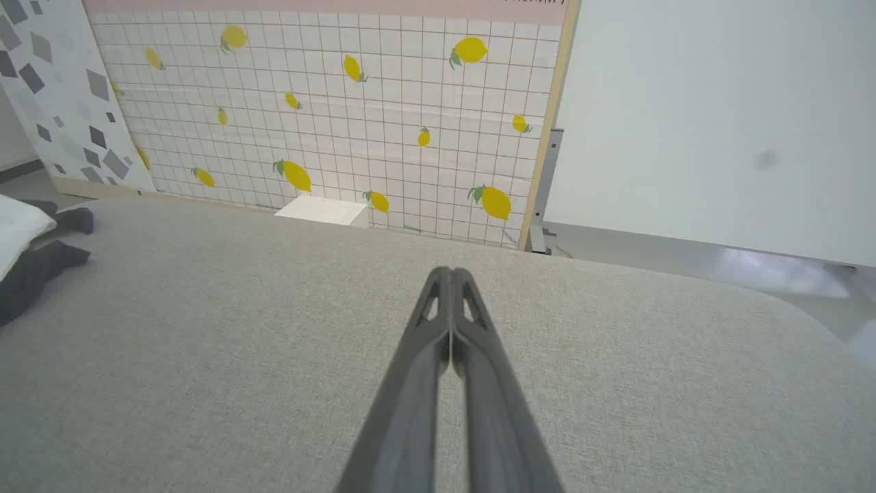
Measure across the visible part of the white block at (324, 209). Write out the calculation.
Physical size: about 24.1 cm
Edges: (287, 204), (367, 216)
Size in pixels = sqrt((367 - 287)^2 + (216 - 204)^2) = 81 px
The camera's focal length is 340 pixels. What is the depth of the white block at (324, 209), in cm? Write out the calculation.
Depth = focal length * physical size / size in pixels = 340 * 24.1 / 81 = 101.2 cm
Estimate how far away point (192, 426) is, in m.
0.21
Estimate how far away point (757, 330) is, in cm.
33.3
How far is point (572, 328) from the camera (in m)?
0.31
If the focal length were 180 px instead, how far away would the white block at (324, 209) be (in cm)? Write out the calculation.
Depth = focal length * physical size / size in pixels = 180 * 24.1 / 81 = 53.6 cm
